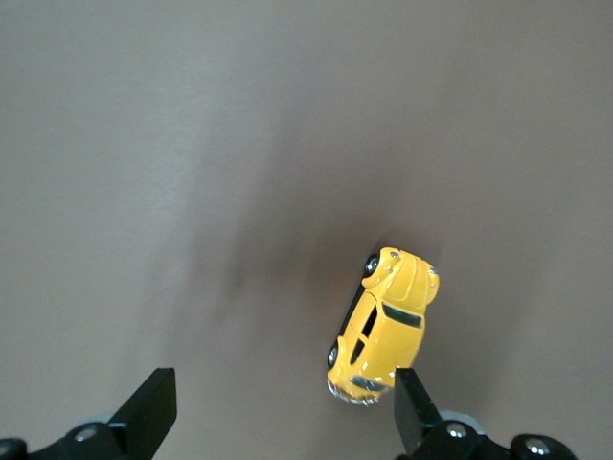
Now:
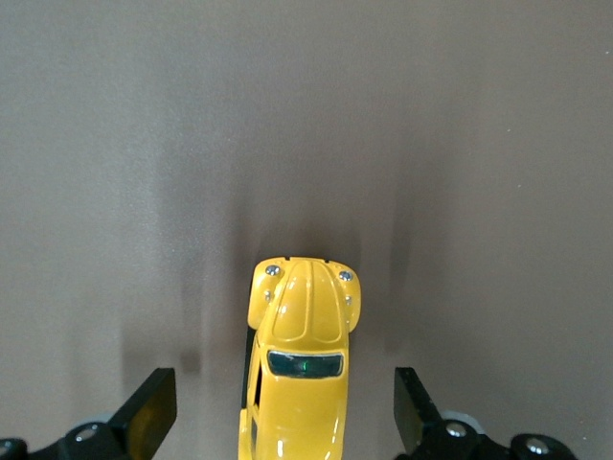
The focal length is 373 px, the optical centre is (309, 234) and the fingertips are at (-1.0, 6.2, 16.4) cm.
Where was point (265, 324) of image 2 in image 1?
[382, 286]
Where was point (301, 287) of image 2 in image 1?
[409, 271]
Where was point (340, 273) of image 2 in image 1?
[430, 269]
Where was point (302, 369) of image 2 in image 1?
[399, 318]
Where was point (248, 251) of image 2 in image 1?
[373, 237]
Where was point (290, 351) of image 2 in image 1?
[394, 306]
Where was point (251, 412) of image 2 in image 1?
[357, 336]
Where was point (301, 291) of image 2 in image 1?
[408, 273]
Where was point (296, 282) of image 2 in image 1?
[407, 267]
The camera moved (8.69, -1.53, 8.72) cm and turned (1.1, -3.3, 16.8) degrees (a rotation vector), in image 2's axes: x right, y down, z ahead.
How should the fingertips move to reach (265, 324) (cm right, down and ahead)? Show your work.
In image 1: (382, 286)
Lens distortion: small
Corrected for the turn = (382, 286) rotated by (-1.1, 3.3, -16.8) degrees = (418, 267)
Shift in x = 418 - 265 = 153 px
Pixels from centre = 418 - 309 = 109 px
Depth = (focal length * move right - pixels from centre * move ahead) / shift = (373 * 8.69 - 109 * 8.72) / 153 = (3241.37 - 950.48) / 153 = 2290.89 / 153 = 15.0 cm
Right of the camera = (x - centre x) * depth / focal length = (265 - 309) * 15.0 / 373 = -1.8 cm
Down from the camera = (y - centre y) * depth / focal length = (324 - 234) * 15.0 / 373 = 3.6 cm
From the fingertips = (right, down, depth) - fingertips = (-1.8, 3.6, 15.0) - (-1.0, 6.2, 16.4) = (-0.8, -2.6, -1.4) cm
Is that point where the fingertips would close? no
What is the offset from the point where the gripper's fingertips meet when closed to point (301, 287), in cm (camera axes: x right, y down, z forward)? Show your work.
In image 1: (409, 271)
Lens distortion: small
Corrected for the turn = (409, 271) rotated by (-1.1, 3.3, -16.8) degrees = (440, 245)
Shift in x = 440 - 301 = 139 px
Pixels from centre = 440 - 309 = 131 px
Depth = (focal length * move right - pixels from centre * move ahead) / shift = (373 * 8.69 - 131 * 8.72) / 139 = (3241.37 - 1142.32) / 139 = 2099.05 / 139 = 15.1 cm
Right of the camera = (x - centre x) * depth / focal length = (301 - 309) * 15.1 / 373 = -0.3 cm
Down from the camera = (y - centre y) * depth / focal length = (287 - 234) * 15.1 / 373 = 2.1 cm
From the fingertips = (right, down, depth) - fingertips = (-0.3, 2.1, 15.1) - (-1.0, 6.2, 16.4) = (0.7, -4.1, -1.3) cm
Is that point where the fingertips would close? no
